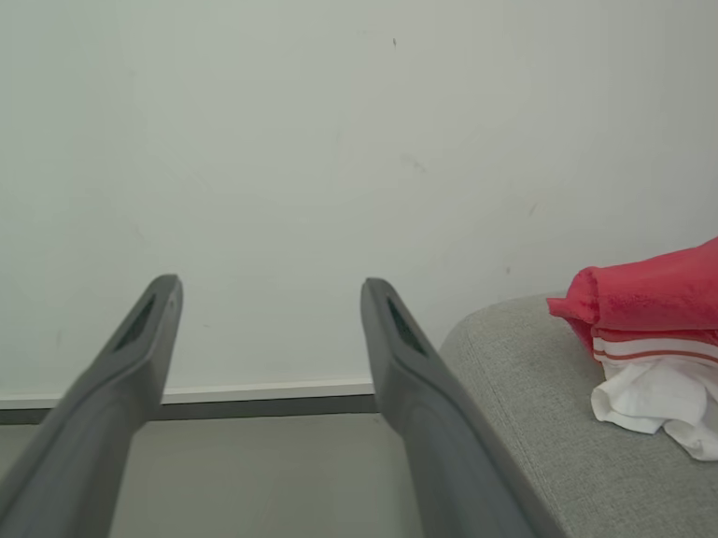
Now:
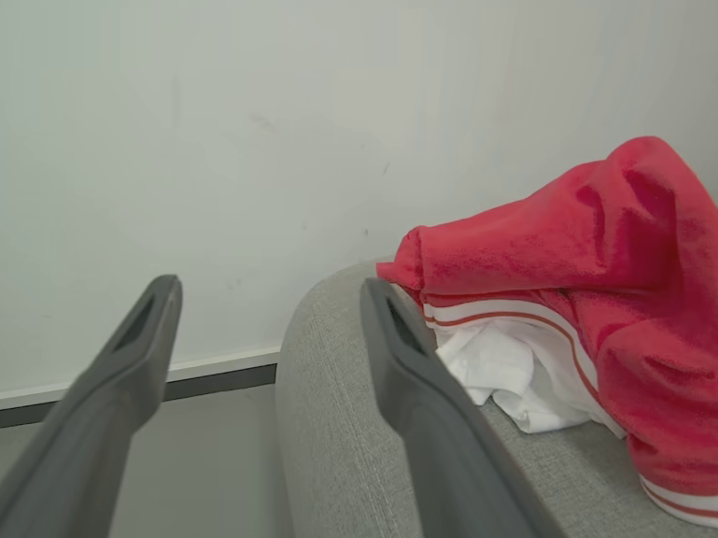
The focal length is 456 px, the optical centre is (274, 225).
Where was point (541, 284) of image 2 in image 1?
[717, 325]
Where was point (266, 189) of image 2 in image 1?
[409, 224]
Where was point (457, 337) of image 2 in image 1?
[629, 371]
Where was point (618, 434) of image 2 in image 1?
out of view
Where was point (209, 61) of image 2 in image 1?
[366, 108]
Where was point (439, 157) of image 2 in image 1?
[588, 200]
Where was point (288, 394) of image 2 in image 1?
hidden
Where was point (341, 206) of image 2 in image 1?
[482, 244]
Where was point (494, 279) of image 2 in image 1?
[670, 318]
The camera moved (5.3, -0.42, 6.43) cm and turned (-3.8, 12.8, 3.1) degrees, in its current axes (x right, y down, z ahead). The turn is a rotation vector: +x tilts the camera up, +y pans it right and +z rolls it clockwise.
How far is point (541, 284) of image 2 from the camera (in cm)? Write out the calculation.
Same point in image 1: (717, 325)
Lens distortion: too large to triangulate
Depth ≈ 22.2 cm
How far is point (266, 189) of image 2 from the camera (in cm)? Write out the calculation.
Same point in image 1: (409, 224)
Lens distortion: small
With the camera's turn undone = (409, 224) rotated by (3.8, -12.8, -3.1) degrees = (303, 190)
Parallax in x = 303 − 266 = 37 px
Pixels from centre = 303 − 274 = 29 px
Depth = (focal length × move right − pixels from centre × move ahead) / parallax = (456 × 5.3 − 29 × 6.43) / 37 = (2416.8 − 186.47) / 37 = 2230.33 / 37 = 60.3 cm
